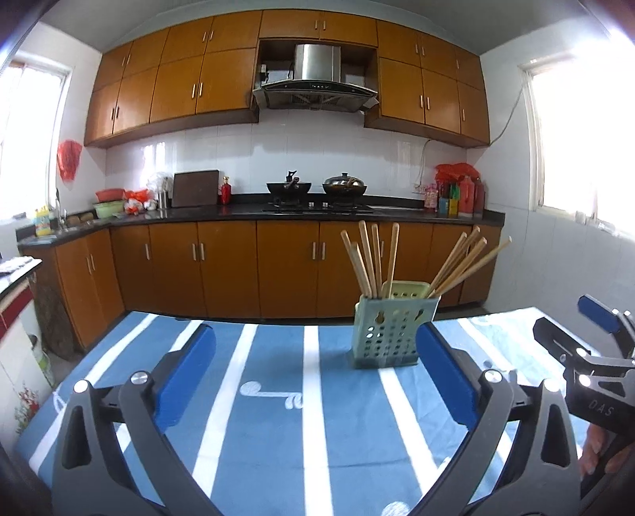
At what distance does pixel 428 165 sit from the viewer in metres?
1.989

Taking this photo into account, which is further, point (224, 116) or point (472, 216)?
point (472, 216)

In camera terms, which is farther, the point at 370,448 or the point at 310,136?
the point at 310,136

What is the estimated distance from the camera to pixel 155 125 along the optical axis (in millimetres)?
1386

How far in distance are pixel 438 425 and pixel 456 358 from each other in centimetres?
29.7

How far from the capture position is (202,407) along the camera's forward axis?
11.12 inches

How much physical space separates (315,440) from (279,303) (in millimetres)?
1366

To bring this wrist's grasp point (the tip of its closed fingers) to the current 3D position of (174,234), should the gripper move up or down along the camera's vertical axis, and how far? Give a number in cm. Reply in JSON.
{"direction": "up", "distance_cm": 19.3}

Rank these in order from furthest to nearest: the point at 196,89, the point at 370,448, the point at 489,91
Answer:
the point at 489,91, the point at 196,89, the point at 370,448

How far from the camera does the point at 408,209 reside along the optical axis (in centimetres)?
193.9

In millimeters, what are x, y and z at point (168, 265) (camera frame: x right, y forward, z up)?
(-992, 1426, -42)

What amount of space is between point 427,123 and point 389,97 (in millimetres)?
360

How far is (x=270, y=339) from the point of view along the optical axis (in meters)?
0.472

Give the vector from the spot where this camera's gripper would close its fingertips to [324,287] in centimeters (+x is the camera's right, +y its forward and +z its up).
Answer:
(5.2, 146.4, -15.5)

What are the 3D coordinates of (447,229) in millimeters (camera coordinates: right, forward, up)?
(945, 1567, 215)

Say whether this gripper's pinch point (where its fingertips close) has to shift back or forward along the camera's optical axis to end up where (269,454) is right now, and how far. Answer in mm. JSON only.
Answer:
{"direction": "forward", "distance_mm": 95}

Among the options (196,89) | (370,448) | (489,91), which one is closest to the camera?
(370,448)

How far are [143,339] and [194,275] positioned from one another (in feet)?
3.774

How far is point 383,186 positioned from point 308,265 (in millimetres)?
1033

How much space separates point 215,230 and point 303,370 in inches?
48.56

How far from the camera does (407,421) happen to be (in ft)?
0.905

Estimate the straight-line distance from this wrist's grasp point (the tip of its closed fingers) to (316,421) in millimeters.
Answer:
245

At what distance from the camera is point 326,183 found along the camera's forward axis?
1.658m

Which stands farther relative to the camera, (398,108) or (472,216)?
(472,216)

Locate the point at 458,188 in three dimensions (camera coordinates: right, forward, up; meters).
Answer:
(1.241, 1.801, 0.612)

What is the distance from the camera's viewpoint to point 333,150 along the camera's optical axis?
188.2 centimetres

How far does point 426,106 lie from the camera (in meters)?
1.489
